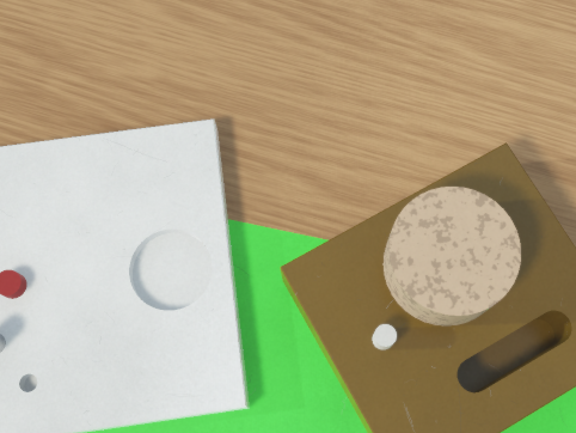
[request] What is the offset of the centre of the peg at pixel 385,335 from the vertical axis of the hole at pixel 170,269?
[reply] 7.9 centimetres
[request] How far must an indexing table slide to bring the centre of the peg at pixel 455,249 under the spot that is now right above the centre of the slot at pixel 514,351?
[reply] 3.7 centimetres
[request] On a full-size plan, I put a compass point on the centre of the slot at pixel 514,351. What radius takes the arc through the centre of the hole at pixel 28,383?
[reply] 16.5 centimetres
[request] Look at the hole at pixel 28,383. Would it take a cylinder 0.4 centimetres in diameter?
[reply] yes
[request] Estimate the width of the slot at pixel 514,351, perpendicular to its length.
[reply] 1.1 centimetres
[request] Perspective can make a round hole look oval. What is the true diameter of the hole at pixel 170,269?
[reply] 3.0 centimetres
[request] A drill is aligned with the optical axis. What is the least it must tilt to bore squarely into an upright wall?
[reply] 75°
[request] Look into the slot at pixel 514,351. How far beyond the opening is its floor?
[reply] 2.1 centimetres
